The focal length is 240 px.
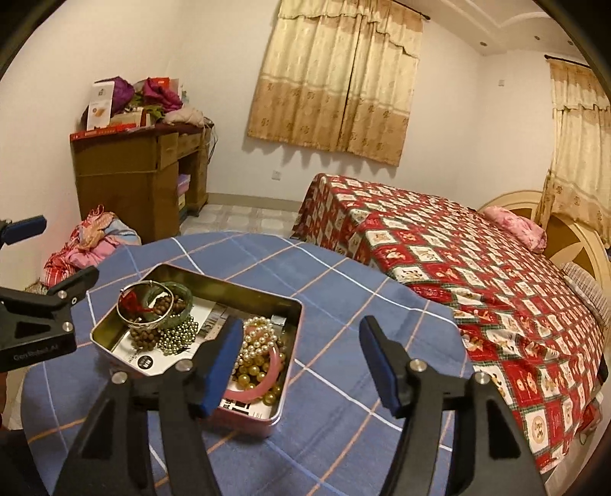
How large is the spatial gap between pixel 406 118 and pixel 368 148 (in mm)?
544

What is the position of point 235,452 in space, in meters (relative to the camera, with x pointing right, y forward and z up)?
(-0.054, 0.144, -0.165)

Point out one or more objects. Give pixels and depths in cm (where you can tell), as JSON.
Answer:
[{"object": "bed", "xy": [458, 267], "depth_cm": 50.5}, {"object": "cream headboard", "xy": [573, 236]}, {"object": "pink pillow", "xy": [515, 227]}]

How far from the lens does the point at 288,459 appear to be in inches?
5.80

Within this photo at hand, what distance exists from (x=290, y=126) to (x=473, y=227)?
1.669 meters

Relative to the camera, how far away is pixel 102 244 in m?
0.829

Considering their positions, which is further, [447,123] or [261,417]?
[447,123]

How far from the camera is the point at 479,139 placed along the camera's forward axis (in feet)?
6.070

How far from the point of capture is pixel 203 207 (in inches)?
81.45

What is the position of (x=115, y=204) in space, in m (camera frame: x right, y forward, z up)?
(-0.967, 0.933, 0.293)

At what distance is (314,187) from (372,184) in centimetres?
36.3

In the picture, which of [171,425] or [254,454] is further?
[254,454]

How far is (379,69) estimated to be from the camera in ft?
5.050

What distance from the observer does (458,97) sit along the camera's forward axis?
1.697m

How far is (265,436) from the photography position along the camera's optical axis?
0.159 m

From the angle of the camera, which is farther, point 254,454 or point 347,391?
point 347,391

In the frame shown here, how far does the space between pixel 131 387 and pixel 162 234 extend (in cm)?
130.0

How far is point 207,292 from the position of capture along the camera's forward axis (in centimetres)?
28.4
